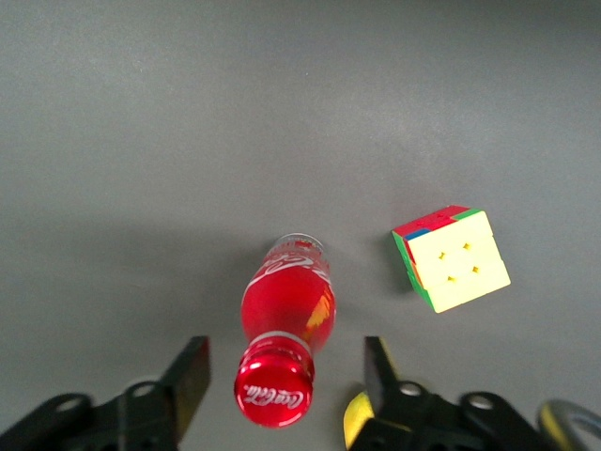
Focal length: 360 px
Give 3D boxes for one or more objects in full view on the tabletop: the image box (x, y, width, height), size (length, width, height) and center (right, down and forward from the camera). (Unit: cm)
red Coca-Cola bottle: [235, 234, 100, 194], [4.2, 4.1, 18.7], [-0.5, 3.5, 21.5] cm
Rubik's cube: [393, 206, 117, 107], [6.2, 6.1, 5.3], [11.0, 2.2, 27.8] cm

